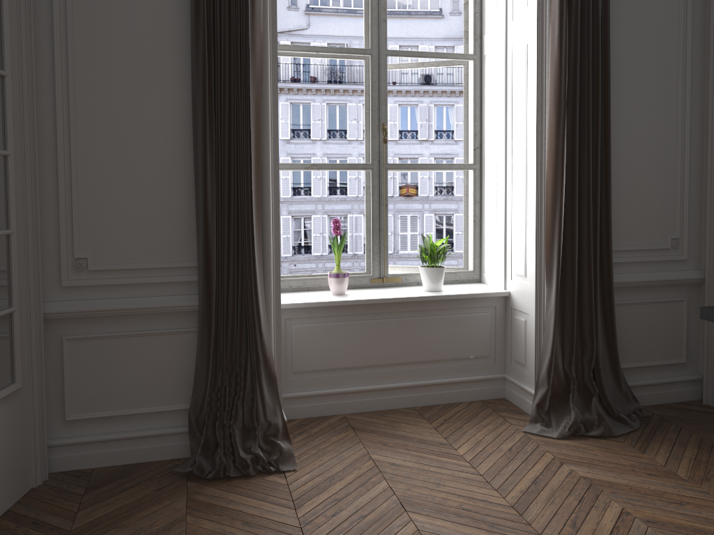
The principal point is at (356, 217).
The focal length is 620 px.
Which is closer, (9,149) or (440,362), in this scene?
(9,149)

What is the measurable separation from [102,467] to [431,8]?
570 cm

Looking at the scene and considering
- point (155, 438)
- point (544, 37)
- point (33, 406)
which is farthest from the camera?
point (544, 37)

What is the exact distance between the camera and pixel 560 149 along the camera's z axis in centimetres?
342

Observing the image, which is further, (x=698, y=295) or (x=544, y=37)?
(x=698, y=295)

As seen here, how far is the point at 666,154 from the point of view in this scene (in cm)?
377

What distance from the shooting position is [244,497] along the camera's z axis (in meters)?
2.69

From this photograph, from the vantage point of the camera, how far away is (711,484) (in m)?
2.77

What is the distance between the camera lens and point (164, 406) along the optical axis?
3.08 meters

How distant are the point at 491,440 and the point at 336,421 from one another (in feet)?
2.89

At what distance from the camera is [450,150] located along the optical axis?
23.1 ft

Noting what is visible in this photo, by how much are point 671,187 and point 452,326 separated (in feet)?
5.23

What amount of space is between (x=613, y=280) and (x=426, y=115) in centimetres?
383

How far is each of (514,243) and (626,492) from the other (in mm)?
1535

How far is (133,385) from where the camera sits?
9.97ft

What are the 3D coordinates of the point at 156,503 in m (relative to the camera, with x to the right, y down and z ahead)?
(-0.86, 1.23, 2.65)

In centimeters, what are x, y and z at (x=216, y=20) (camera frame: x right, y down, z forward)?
(-68, -95, 298)

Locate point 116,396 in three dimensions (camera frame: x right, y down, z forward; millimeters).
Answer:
(-1177, 879, 3021)

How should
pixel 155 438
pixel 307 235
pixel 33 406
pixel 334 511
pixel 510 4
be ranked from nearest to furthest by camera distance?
pixel 334 511, pixel 33 406, pixel 155 438, pixel 510 4, pixel 307 235

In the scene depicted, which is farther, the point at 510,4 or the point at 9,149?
the point at 510,4

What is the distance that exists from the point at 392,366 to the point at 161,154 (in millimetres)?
1840

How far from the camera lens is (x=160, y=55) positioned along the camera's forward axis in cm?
301

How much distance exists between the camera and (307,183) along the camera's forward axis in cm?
682
